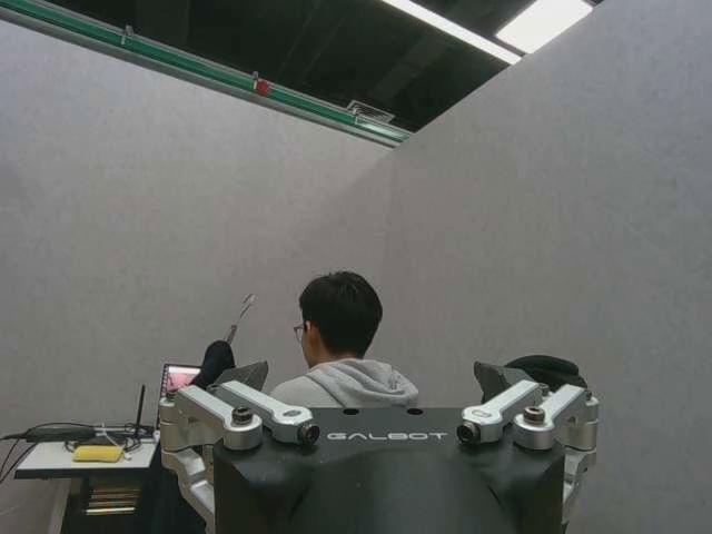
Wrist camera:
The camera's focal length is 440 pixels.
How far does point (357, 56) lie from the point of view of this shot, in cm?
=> 449.4 centimeters
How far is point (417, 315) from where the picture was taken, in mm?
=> 1867 millimeters
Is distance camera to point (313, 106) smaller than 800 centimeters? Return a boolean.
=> True
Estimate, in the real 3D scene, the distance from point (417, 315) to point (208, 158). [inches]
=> 44.6 inches
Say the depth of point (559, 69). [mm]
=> 1383 millimeters
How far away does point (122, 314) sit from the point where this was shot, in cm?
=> 168.5 centimeters
